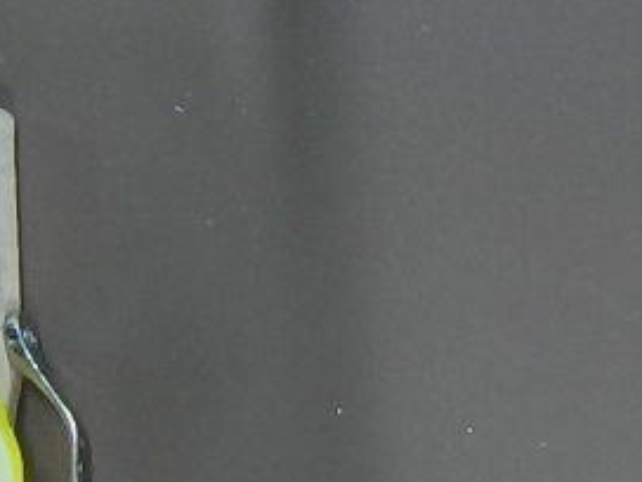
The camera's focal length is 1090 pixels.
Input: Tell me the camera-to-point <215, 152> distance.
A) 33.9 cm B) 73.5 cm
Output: A
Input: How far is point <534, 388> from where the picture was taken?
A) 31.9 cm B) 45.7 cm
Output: A
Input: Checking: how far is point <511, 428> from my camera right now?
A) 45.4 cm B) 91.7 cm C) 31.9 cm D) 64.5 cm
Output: C
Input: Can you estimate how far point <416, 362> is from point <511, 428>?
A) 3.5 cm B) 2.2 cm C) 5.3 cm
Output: A
